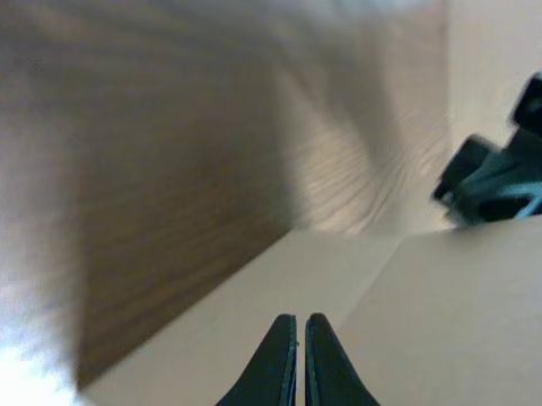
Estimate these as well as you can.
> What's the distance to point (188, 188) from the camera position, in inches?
The camera is 9.0 inches from point (188, 188).
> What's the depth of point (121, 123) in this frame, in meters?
I'd say 0.193 meters.
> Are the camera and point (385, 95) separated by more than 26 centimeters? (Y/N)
Y
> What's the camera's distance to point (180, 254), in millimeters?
About 227 millimeters.
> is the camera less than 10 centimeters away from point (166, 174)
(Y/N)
N
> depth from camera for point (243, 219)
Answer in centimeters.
Approximately 27.0 centimeters.
